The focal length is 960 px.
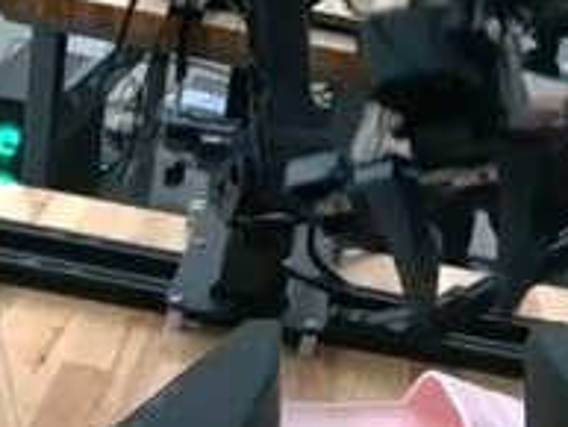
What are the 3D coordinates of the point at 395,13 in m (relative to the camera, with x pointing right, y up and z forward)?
(0.059, 0.104, 0.493)

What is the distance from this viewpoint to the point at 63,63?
6.311 ft

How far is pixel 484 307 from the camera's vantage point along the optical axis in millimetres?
750

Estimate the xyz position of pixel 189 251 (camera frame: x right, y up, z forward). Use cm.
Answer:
(-7.9, -3.3, 82.9)

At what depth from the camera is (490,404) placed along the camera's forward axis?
0.617 metres

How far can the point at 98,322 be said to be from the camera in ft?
2.451

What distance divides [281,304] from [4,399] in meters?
0.380

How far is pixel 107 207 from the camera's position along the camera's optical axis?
923 millimetres

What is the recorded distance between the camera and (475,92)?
1.555 ft

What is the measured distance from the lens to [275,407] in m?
0.097

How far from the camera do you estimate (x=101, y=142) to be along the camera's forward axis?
93.84 inches

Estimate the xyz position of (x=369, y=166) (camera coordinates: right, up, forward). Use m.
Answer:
(0.045, 0.025, 0.497)

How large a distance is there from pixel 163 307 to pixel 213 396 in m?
0.698

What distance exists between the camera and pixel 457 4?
1.591 ft

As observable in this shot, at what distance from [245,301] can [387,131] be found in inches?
12.00
